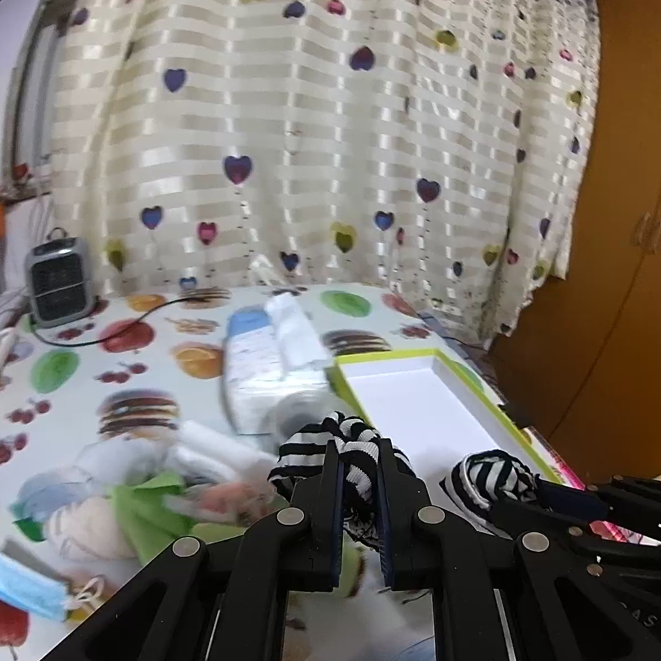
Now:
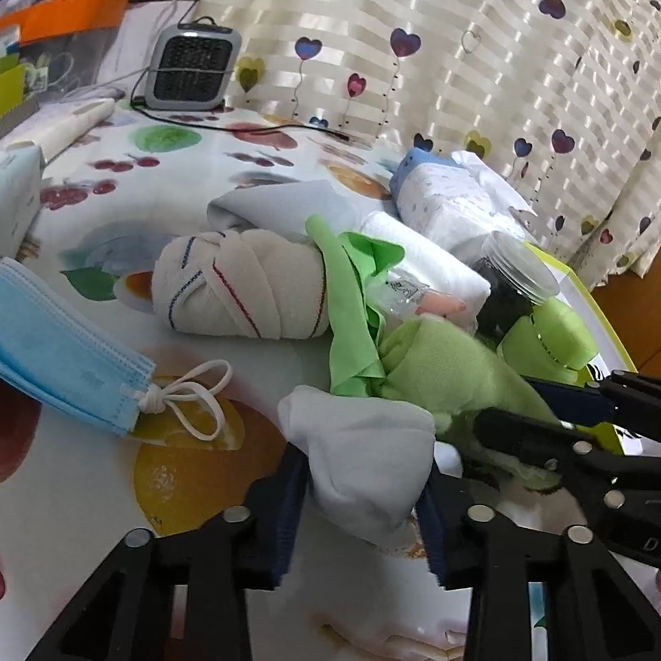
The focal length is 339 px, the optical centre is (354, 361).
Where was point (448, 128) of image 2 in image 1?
[308, 234]
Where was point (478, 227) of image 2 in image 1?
[273, 397]
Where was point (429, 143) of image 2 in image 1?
[294, 257]
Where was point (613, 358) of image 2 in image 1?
[496, 428]
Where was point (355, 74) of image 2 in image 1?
[202, 223]
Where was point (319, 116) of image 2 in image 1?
[187, 274]
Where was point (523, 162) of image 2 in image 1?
[392, 233]
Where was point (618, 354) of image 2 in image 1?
[500, 422]
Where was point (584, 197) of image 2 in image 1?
[474, 231]
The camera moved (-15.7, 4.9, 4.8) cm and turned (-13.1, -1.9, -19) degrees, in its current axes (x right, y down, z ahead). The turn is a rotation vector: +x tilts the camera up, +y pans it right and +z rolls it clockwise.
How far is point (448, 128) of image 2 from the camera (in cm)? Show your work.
In image 1: (308, 234)
Lens distortion: too large to triangulate
Estimated depth ≈ 57.7 cm
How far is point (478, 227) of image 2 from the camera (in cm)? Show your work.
In image 1: (273, 397)
Lens distortion: too large to triangulate
Estimated depth ≈ 24.2 cm
